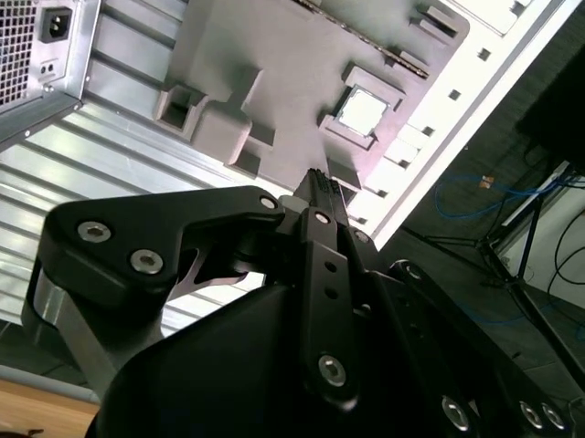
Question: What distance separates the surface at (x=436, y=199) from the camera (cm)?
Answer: Somewhere near 137.2 centimeters.

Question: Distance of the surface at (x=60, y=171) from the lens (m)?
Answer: The depth is 0.385 meters.

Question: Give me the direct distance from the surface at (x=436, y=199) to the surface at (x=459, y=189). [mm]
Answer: Just about 88 millimeters.

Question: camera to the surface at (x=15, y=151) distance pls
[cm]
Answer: That's 37.4 centimeters.

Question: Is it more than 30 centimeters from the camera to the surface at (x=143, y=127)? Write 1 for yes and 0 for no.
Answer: 1

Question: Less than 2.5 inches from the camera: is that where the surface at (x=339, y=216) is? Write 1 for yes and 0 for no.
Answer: 0

